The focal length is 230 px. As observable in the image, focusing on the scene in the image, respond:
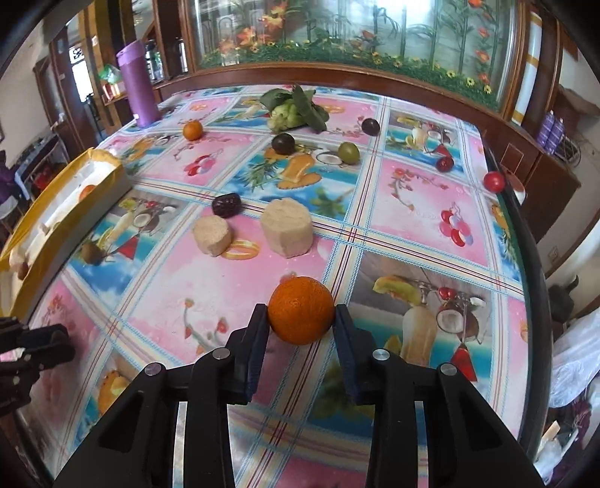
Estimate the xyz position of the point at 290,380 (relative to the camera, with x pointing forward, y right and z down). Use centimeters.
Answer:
(11.7, -0.4, 7.4)

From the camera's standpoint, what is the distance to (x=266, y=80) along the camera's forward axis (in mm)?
982

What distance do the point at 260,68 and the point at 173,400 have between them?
133.9 centimetres

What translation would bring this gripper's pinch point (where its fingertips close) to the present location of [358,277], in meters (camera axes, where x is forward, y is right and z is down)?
(0.028, 0.041, -0.018)

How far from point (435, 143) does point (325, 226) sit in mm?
253

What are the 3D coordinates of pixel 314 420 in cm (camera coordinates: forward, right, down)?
(10.2, 0.9, 9.4)

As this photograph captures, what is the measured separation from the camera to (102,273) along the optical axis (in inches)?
6.28

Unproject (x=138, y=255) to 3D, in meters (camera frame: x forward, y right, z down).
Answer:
(0.171, -0.143, 0.004)

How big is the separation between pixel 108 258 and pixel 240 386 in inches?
7.85

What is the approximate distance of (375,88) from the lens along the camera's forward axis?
2.750ft

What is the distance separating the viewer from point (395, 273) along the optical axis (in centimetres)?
15.8

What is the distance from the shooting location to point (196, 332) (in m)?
0.134

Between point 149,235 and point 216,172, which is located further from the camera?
point 216,172

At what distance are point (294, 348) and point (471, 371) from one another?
126 millimetres

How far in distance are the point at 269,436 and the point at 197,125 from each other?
36.9 cm

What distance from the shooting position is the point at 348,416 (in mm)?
103

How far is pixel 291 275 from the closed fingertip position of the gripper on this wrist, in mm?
36

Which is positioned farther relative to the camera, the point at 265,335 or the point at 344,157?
the point at 344,157

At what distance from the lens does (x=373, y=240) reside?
0.176 m

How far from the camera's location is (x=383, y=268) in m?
0.161

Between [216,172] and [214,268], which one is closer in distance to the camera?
[214,268]

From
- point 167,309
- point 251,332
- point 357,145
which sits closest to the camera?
point 251,332

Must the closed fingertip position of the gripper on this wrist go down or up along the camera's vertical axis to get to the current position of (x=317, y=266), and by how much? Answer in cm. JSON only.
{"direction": "up", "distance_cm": 2.5}

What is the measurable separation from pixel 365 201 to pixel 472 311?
13.5cm

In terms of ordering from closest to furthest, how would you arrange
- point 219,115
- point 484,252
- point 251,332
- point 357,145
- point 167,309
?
point 251,332, point 167,309, point 484,252, point 357,145, point 219,115

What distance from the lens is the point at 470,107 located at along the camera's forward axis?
688 mm

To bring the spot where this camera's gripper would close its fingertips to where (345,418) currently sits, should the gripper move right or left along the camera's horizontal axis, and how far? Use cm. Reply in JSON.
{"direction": "right", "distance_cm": 2.5}
